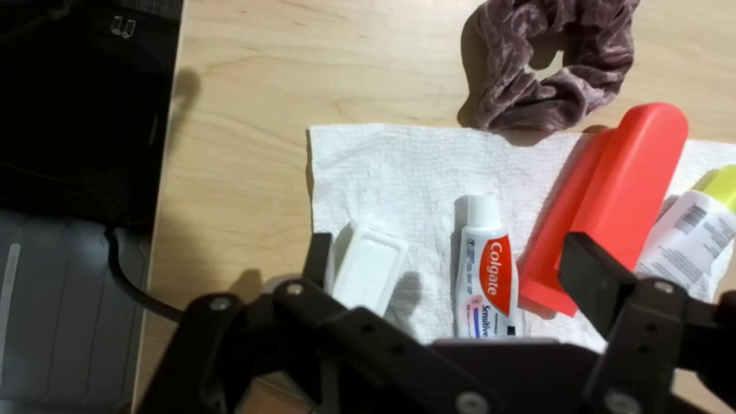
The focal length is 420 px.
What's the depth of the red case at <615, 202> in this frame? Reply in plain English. Judging by eye, the red case at <615, 202> is 0.219 metres from the camera.
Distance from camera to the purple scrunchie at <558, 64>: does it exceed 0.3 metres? No.
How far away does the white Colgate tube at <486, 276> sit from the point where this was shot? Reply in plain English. The estimated depth of the white Colgate tube at <486, 276> from the camera is 0.232 metres.
